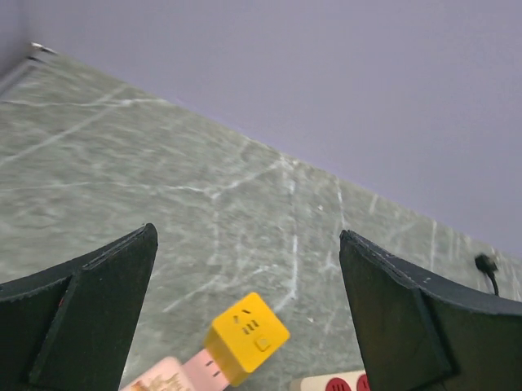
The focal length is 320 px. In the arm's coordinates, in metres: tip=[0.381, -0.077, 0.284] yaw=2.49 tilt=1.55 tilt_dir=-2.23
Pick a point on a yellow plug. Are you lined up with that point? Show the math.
Yellow plug: at (247, 333)
Going straight down, the gripper lands at: (153, 352)
Offset right in the picture: about 0.073 m
Offset up in the picture: about 0.008 m
Picture right, in the arm's axes = (cos(yaw), sin(yaw)) = (cos(2.49), sin(2.49)) = (-0.795, 0.606)
Picture up, in the arm's axes = (-sin(yaw), cos(yaw)) = (-0.606, -0.795)
Move = offset right * picture right + offset up * picture up = 0.073 * (-0.795, 0.606) + 0.008 * (-0.606, -0.795) = (-0.063, 0.038) m
Goal = tip + move = (0.381, -0.077) + (-0.063, 0.038) = (0.318, -0.039) m
Length of the move = sqrt((-0.063)^2 + 0.038^2) = 0.074 m
Lined up (within 0.02 m)? 0.074 >= 0.02, so no
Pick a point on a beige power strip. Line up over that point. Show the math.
Beige power strip: at (356, 379)
Going straight down, the gripper lands at: (153, 352)
Offset right in the picture: about 0.240 m
Offset up in the picture: about -0.012 m
Picture right, in the arm's axes = (cos(yaw), sin(yaw)) = (cos(2.49), sin(2.49)) = (-0.795, 0.606)
Picture up, in the arm's axes = (-sin(yaw), cos(yaw)) = (-0.606, -0.795)
Move = offset right * picture right + offset up * picture up = 0.240 * (-0.795, 0.606) + (-0.012) * (-0.606, -0.795) = (-0.184, 0.155) m
Goal = tip + move = (0.381, -0.077) + (-0.184, 0.155) = (0.197, 0.078) m
Length of the move = sqrt((-0.184)^2 + 0.155^2) = 0.241 m
Lined up before moving (within 0.02 m)? 0.241 >= 0.02, so no
